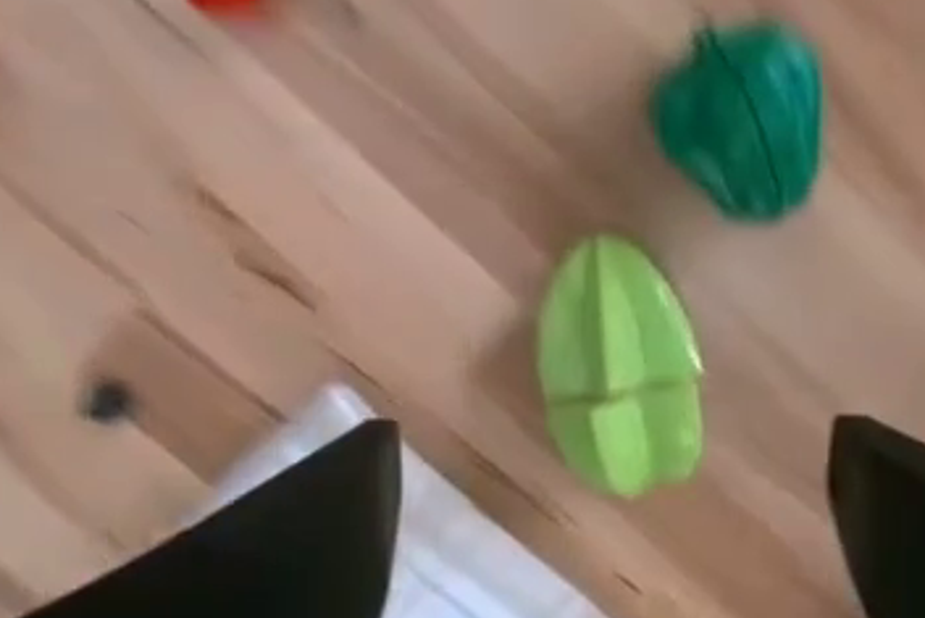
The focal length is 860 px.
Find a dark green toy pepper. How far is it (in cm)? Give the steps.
Position in the image: (734, 103)
Edge pixels: (737, 27), (737, 219)
Span in the image = 219 - 27 = 192 px
Real span ≈ 5.3 cm
Depth = focal length × real span / span in the image = 860 × 5.3 / 192 = 23.7 cm
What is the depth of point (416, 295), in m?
0.287
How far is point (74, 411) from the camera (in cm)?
30.8
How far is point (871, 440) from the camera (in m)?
0.097
